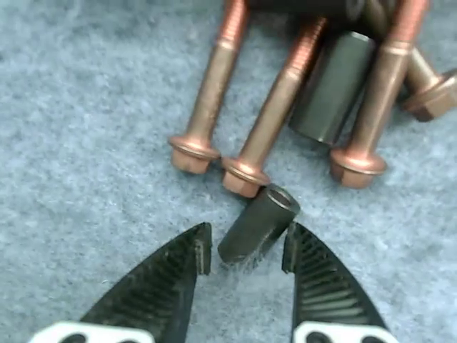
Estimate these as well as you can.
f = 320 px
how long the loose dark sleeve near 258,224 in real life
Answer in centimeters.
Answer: 3.5 cm
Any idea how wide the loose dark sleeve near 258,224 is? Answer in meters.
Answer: 0.016 m
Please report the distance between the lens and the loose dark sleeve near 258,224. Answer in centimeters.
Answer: 11.3 cm
